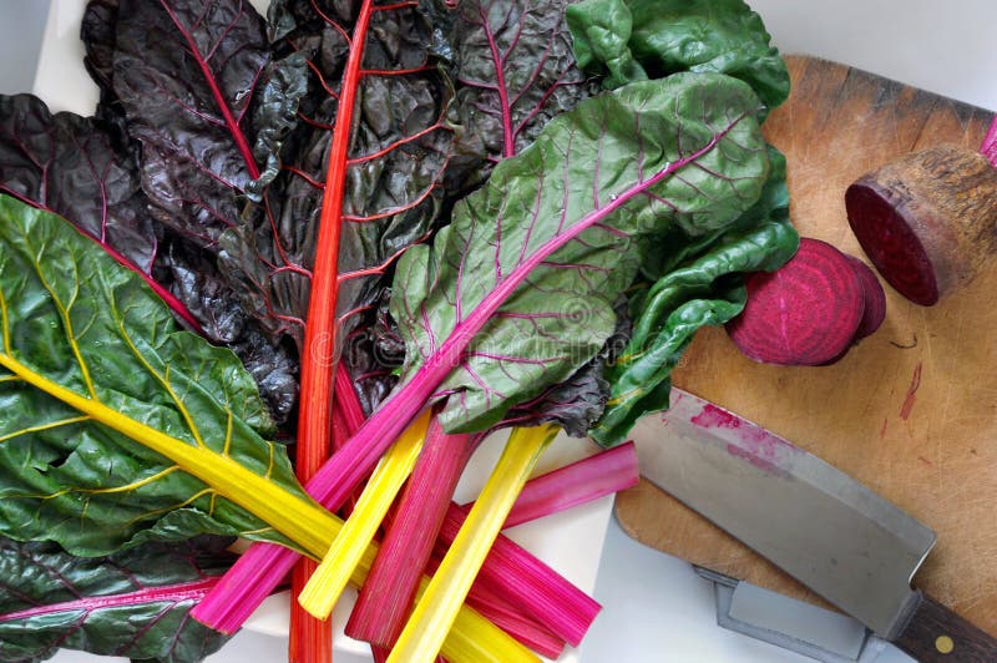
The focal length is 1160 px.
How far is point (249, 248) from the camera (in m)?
0.581
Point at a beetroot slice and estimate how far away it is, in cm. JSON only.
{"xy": [801, 309], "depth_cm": 60.1}
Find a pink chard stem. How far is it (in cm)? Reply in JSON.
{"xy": [409, 538], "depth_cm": 59.0}
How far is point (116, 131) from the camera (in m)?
0.612
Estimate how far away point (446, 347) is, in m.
0.575
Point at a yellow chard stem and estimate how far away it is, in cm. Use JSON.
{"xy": [363, 522], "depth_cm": 58.9}
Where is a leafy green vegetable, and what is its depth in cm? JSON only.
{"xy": [571, 234], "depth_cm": 56.2}
